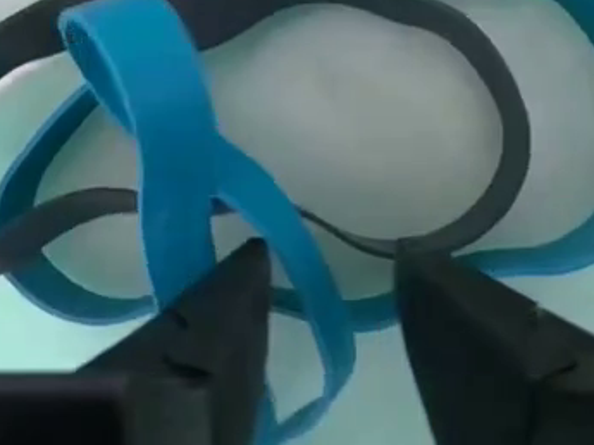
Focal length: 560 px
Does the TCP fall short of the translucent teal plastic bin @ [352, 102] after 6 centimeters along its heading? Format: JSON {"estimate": false}
